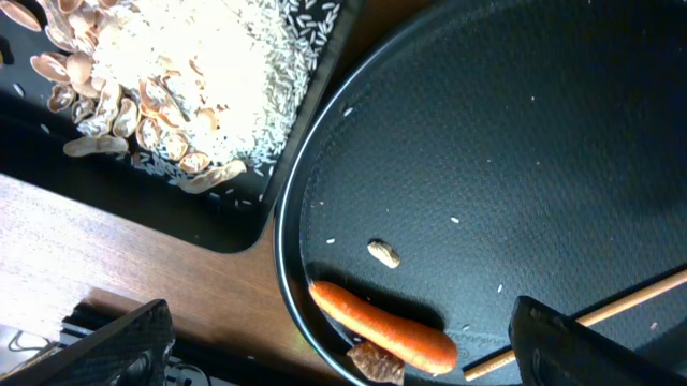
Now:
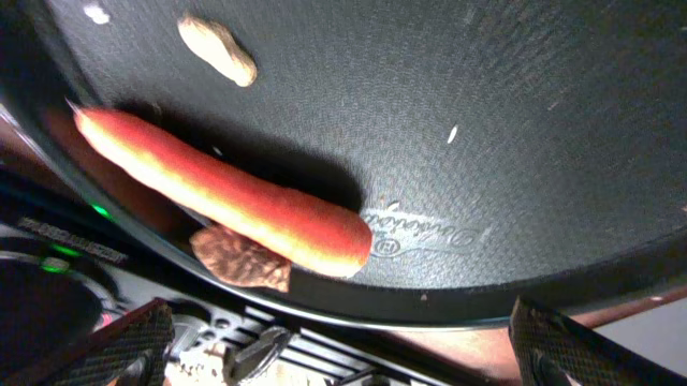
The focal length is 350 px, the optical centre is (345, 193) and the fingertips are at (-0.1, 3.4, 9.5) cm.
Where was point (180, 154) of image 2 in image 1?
[356, 304]
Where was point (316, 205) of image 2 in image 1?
[427, 331]
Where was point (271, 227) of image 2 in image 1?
[402, 344]
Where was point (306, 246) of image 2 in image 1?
[422, 354]
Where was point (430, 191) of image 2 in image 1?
[488, 318]
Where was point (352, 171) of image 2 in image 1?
[442, 308]
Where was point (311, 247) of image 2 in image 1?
[425, 355]
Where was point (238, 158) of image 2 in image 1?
[384, 304]
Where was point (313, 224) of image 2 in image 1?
[425, 341]
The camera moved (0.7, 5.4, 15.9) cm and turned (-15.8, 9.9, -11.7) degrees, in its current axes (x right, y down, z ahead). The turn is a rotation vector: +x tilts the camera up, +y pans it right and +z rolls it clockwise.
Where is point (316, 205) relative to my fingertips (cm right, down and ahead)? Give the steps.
Match in image 1: (427, 331)
Lens distortion: too large to triangulate
Estimated depth ≈ 16.1 cm
Right of the camera = (x − centre x) × depth ÷ focal length = (316 − 345) × 16.1 ÷ 350 = -1.3 cm
Down from the camera = (y − centre y) × depth ÷ focal length = (205 − 193) × 16.1 ÷ 350 = 0.6 cm
From the fingertips = (right, down, depth) − fingertips = (-1.3, 0.6, 16.1) − (-0.1, 3.4, 9.5) = (-1.2, -2.8, 6.6) cm
Would the fingertips close on that exact spot? no
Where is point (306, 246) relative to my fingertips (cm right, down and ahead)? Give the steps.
Match in image 1: (422, 354)
Lens distortion: too large to triangulate
Estimated depth ≈ 15.5 cm
Right of the camera = (x − centre x) × depth ÷ focal length = (306 − 345) × 15.5 ÷ 350 = -1.7 cm
Down from the camera = (y − centre y) × depth ÷ focal length = (246 − 193) × 15.5 ÷ 350 = 2.3 cm
From the fingertips = (right, down, depth) − fingertips = (-1.7, 2.3, 15.5) − (-0.1, 3.4, 9.5) = (-1.6, -1.1, 6.0) cm
Would the fingertips close on that exact spot? no
